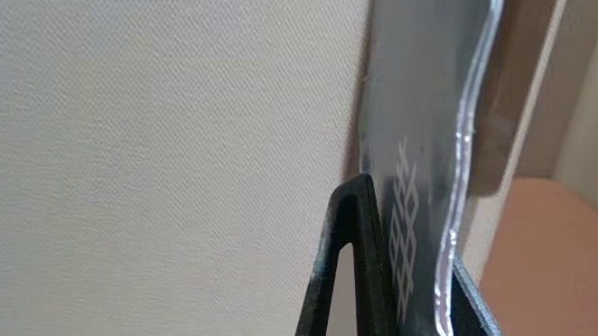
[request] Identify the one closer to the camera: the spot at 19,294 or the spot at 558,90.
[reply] the spot at 19,294
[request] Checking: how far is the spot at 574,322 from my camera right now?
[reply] 71.4 cm
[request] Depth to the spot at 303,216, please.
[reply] 27.2 cm
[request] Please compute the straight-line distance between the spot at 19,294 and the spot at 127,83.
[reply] 9.9 cm
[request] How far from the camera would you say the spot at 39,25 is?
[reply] 20.4 cm
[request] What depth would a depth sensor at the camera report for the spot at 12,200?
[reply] 22.3 cm
